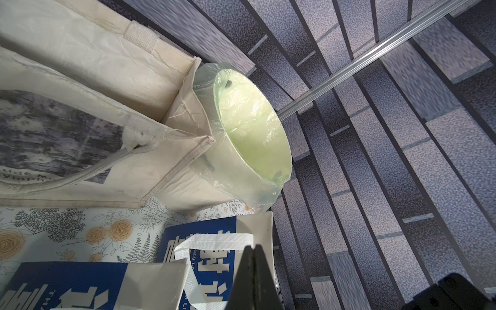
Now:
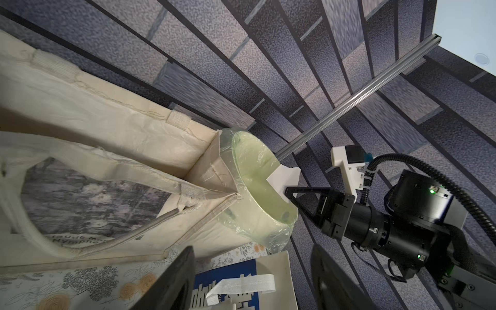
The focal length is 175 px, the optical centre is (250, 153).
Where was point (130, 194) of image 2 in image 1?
[70, 124]
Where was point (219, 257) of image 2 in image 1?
[205, 212]
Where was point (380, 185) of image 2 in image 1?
[391, 153]
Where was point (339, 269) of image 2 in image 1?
on the gripper
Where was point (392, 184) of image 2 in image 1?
[405, 152]
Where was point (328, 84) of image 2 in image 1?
[350, 22]
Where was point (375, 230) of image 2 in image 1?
moved
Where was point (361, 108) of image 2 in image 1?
[385, 61]
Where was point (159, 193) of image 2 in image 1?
[112, 128]
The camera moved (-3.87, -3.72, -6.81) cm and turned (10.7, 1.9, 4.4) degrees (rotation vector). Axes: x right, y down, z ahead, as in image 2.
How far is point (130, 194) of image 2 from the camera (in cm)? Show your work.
Same point in image 1: (70, 124)
Lens distortion: small
Corrected for the turn = (70, 124) rotated by (-10.7, -1.9, -4.4) degrees = (58, 171)
Disparity in x = 58 − 130 = -72 px
Pixels from centre = 58 − 250 = -192 px
Depth = (focal length × move right − pixels from centre × move ahead) / disparity = (175 × (-3.87) − (-192) × (-6.81)) / (-72) = (-677.25 − 1307.52) / (-72) = -1984.77 / (-72) = 27.6 cm
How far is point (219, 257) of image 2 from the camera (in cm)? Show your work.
Same point in image 1: (205, 212)
Lens distortion: small, but non-square pixels can throw off triangulation
Depth by eye ≈ 56.4 cm
